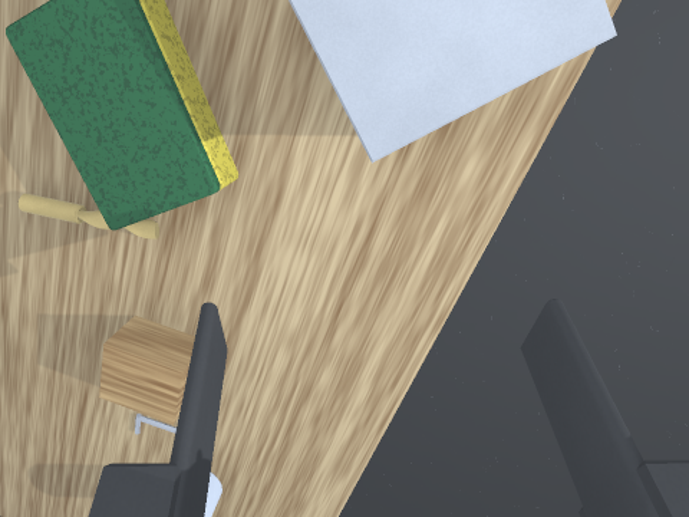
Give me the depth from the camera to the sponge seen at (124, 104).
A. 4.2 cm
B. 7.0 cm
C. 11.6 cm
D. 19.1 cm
D.
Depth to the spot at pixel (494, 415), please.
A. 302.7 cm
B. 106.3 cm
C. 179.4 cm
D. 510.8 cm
B.
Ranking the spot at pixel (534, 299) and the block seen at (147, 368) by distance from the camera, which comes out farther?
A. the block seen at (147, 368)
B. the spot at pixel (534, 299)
B.
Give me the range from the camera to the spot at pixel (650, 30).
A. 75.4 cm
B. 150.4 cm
A.
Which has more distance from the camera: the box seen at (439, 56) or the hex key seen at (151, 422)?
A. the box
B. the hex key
B.
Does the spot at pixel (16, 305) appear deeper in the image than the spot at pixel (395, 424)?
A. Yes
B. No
B.
